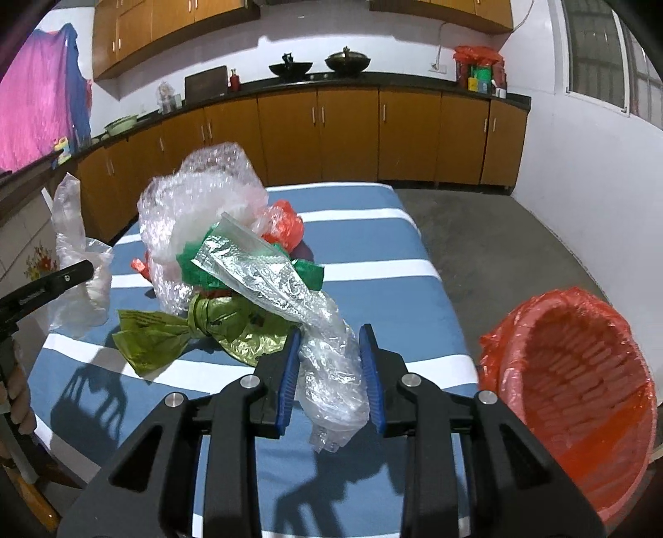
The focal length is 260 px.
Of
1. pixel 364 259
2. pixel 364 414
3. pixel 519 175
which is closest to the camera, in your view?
pixel 364 414

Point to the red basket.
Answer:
(580, 393)

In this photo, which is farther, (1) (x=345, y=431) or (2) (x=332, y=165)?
(2) (x=332, y=165)

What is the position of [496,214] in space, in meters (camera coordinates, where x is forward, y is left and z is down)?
(1.396, -1.070, -0.359)

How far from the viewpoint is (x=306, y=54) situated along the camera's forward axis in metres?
1.443

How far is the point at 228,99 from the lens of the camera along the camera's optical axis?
124.9 centimetres

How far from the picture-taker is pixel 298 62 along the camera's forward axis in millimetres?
1260

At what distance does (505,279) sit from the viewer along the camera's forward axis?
3.098ft

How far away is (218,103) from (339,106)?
2.553 feet

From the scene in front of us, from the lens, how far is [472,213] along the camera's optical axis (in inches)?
54.92

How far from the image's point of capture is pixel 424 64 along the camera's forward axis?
146.9cm

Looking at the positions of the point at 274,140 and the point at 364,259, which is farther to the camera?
the point at 274,140

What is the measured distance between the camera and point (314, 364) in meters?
0.099

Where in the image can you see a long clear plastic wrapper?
(274, 273)

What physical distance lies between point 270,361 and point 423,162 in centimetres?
174.9

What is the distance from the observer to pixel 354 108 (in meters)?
1.322

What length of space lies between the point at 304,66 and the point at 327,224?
162.9 centimetres

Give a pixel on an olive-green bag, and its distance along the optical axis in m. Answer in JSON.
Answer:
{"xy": [174, 331], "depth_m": 0.185}

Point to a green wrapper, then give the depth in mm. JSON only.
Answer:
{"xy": [309, 273], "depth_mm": 158}

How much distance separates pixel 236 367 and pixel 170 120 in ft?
6.134

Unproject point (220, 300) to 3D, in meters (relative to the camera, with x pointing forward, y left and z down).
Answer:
(0.182, 0.085, 0.023)
